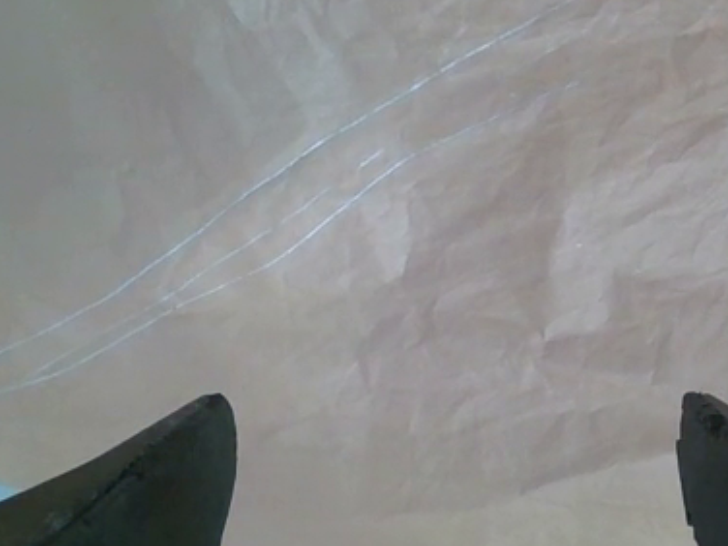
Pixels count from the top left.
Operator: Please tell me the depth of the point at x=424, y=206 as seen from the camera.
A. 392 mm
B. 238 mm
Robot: B
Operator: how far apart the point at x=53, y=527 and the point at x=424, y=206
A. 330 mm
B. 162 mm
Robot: B
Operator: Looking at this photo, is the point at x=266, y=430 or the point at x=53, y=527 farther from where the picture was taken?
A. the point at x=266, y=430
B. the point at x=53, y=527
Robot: A
